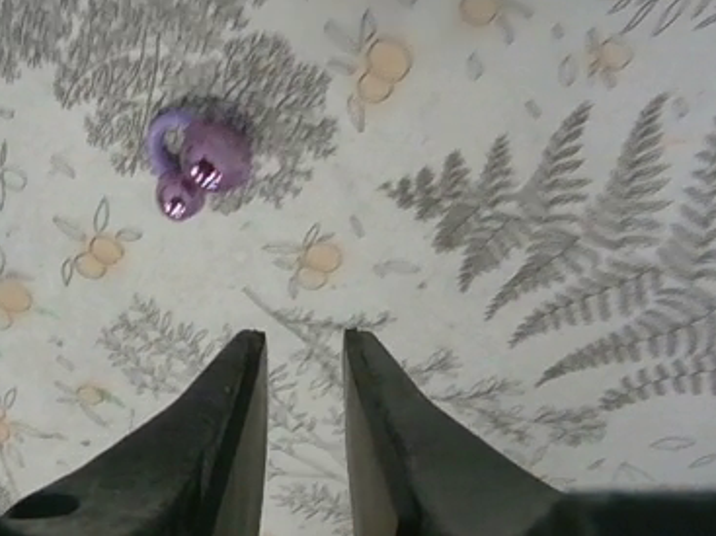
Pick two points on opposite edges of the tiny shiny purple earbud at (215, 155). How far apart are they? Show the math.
Actual size ≈ 2.6 cm
Endpoints: (154, 169), (250, 148)
Apparent size = √((250 - 154)² + (169 - 148)²) = 98 px
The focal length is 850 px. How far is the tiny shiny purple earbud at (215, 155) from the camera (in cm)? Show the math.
Depth = focal length × actual size / apparent size = 850 × 2.6 / 98 = 22.6 cm
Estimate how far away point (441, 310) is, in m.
0.241
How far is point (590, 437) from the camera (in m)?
0.265
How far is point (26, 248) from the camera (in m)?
0.240
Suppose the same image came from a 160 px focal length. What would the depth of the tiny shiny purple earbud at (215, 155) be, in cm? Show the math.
Depth = focal length × actual size / apparent size = 160 × 2.6 / 98 = 4.2 cm
